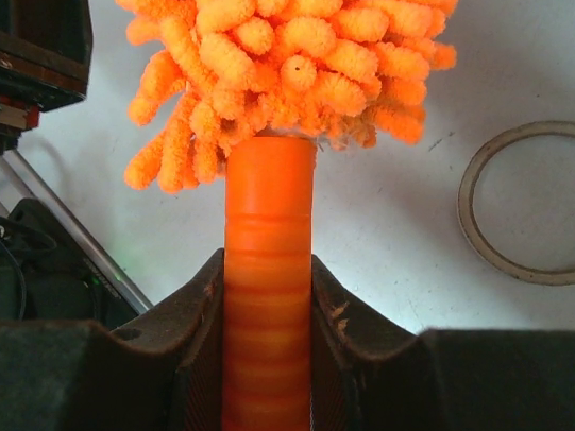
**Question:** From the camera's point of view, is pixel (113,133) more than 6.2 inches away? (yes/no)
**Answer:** Yes.

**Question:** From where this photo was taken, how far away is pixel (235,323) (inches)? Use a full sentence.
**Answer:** The z-distance from the camera to pixel (235,323) is 4.3 inches.

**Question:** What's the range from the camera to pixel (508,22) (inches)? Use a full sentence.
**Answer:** From where the picture was taken, pixel (508,22) is about 10.0 inches away.

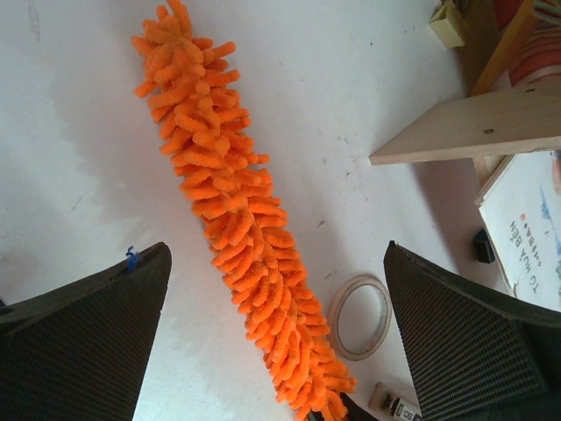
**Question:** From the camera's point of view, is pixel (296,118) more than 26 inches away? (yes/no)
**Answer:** No.

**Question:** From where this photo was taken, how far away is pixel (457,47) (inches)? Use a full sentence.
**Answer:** The z-distance from the camera to pixel (457,47) is 18.7 inches.

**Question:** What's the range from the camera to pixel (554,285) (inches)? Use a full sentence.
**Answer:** From where the picture was taken, pixel (554,285) is about 13.4 inches away.

